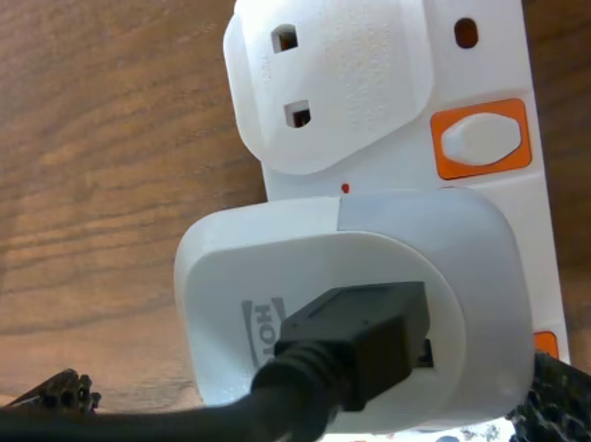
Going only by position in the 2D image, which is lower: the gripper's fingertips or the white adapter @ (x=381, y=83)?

the gripper's fingertips

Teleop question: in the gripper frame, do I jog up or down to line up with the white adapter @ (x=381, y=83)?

up

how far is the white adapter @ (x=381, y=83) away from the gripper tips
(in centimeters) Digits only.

7.2

